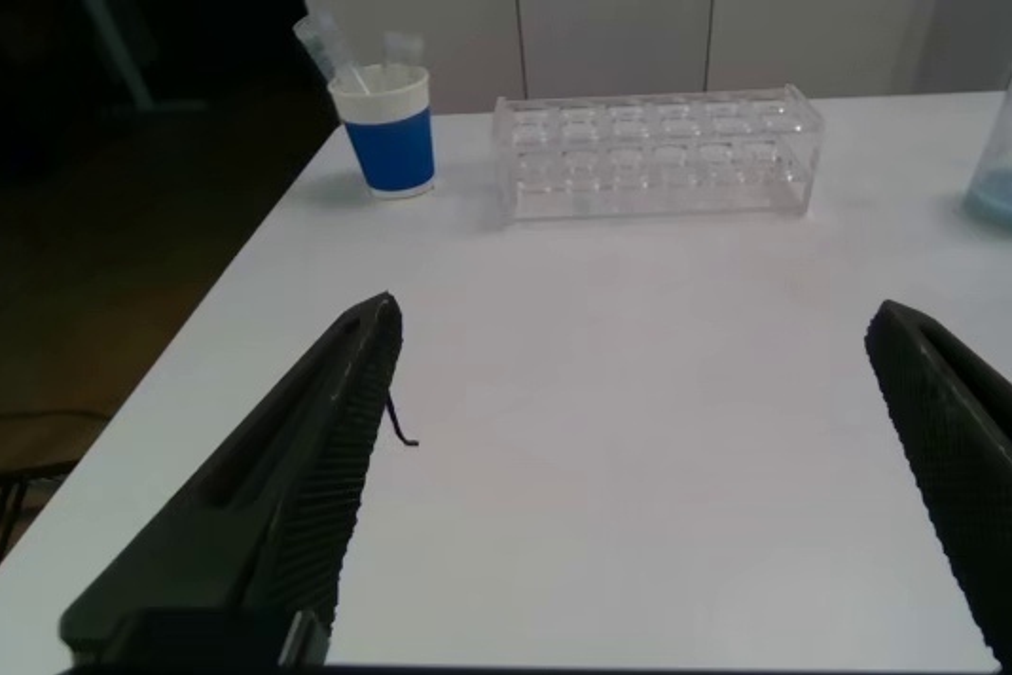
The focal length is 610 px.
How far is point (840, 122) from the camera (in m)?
0.601
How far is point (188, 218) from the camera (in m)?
2.130
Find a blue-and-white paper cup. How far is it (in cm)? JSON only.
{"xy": [387, 116], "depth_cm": 47.0}
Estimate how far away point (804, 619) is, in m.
0.243
